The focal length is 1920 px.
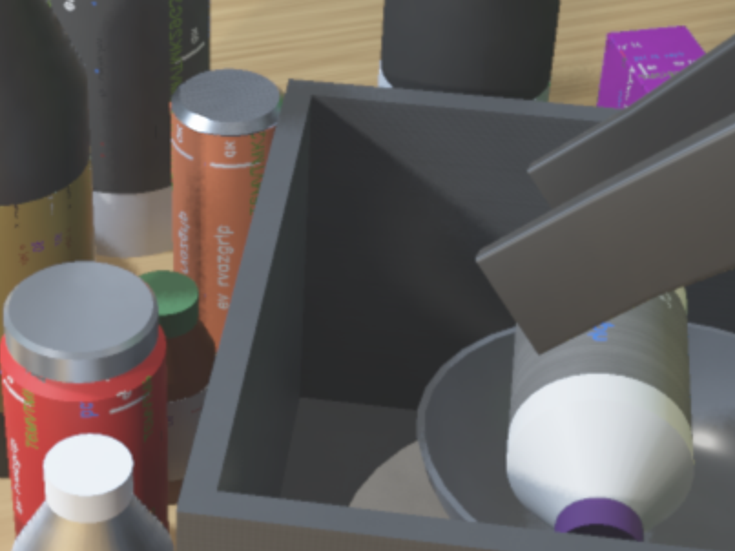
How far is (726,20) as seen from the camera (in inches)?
47.35

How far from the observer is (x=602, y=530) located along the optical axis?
25.59 inches

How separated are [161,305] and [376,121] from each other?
0.387 ft

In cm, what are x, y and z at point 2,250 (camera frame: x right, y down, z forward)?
(-14.8, -1.0, 77.3)

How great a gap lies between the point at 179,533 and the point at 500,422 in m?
0.22

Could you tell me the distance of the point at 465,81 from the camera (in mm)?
820

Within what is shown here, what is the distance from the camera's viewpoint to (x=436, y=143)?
807 mm

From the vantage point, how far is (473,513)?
74.7 centimetres

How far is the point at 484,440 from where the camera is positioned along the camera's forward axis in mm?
786

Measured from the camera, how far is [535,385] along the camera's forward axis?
2.280 feet

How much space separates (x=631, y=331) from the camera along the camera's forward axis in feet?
2.31

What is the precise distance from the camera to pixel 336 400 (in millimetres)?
899

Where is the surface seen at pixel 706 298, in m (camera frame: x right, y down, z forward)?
(0.145, 0.010, 0.841)

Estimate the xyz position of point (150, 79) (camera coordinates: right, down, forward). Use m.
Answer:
(-0.104, -0.095, 0.922)
